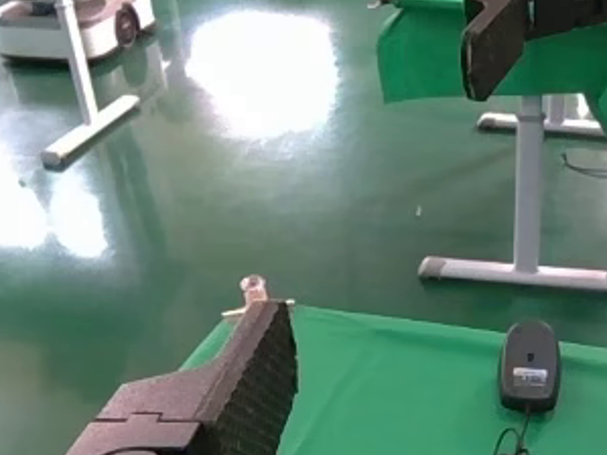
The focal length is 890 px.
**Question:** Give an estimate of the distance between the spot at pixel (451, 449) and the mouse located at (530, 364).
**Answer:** ~0.12 m

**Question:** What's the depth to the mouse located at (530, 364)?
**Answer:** ~0.81 m

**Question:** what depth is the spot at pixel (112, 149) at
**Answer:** ~3.27 m

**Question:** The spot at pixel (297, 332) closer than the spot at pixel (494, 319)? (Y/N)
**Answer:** Y

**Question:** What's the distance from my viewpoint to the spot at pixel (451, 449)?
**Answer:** ~0.76 m

